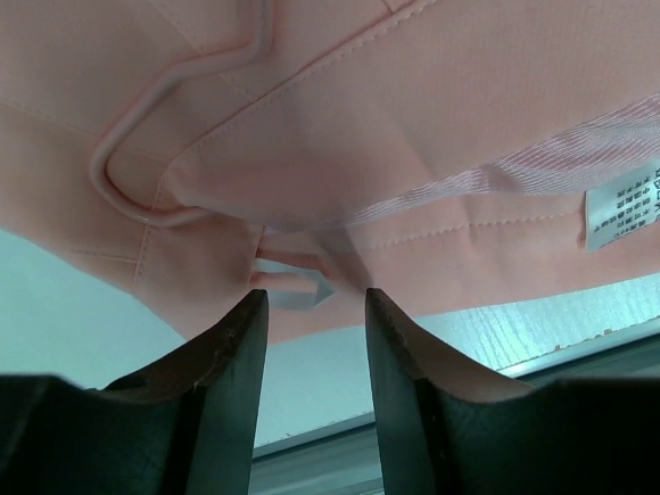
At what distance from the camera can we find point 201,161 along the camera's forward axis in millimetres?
135

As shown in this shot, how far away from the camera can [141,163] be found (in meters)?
0.137

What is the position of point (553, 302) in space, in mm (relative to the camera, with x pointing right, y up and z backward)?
(84, -20, -170)

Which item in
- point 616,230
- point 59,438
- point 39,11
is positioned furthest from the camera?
point 616,230

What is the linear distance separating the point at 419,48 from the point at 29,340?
20.6 centimetres

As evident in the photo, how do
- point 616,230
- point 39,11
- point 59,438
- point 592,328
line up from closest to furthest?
point 59,438 < point 39,11 < point 616,230 < point 592,328

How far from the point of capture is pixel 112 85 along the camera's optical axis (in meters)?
0.121

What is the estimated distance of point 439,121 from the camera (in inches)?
4.54

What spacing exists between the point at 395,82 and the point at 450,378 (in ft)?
0.237

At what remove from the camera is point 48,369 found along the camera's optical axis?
0.680 feet

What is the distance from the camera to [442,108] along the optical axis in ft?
0.372

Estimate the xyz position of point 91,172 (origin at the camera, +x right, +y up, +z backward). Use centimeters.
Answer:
(-7.4, 2.3, -13.5)

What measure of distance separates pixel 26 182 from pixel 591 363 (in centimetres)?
21.5

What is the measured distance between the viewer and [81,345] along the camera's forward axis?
0.198m

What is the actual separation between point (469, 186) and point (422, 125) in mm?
29

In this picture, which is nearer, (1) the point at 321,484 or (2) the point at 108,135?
(2) the point at 108,135

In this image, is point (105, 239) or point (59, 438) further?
point (105, 239)

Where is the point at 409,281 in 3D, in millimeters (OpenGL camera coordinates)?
(29, -12, -165)

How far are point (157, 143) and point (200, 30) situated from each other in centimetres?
3.8

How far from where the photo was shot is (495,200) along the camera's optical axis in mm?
147

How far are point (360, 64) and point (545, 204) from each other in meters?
0.077

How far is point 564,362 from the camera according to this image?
184mm

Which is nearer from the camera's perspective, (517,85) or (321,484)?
(517,85)
